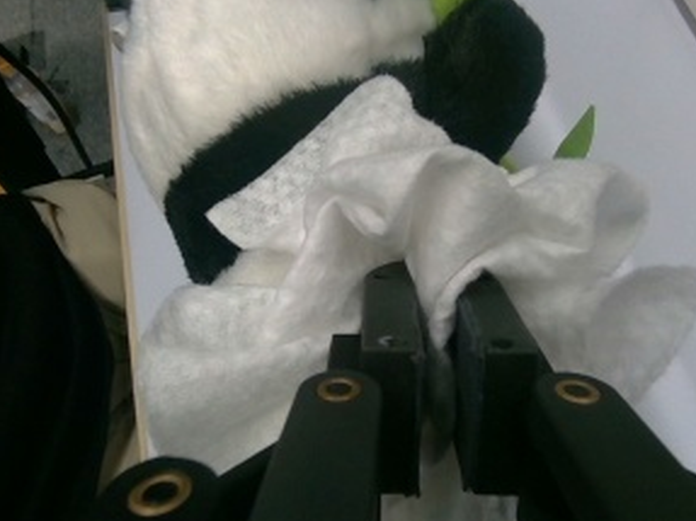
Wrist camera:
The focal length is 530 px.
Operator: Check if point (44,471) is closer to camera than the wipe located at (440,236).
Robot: no
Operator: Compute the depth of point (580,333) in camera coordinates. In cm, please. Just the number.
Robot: 9.9
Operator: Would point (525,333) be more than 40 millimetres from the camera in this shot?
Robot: yes
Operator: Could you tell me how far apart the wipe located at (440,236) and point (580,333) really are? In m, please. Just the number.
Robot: 0.034
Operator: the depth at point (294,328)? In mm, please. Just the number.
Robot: 99
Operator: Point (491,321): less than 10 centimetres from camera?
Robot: yes
